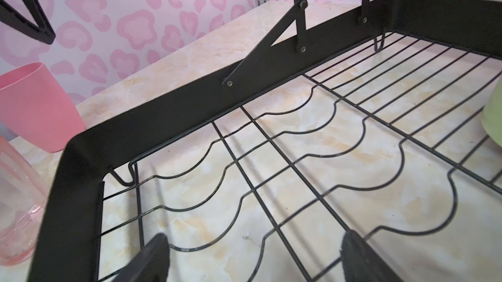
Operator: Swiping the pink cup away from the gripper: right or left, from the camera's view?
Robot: left
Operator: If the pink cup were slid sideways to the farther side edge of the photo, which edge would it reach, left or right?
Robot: right
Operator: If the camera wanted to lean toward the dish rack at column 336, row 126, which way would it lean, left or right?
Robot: right
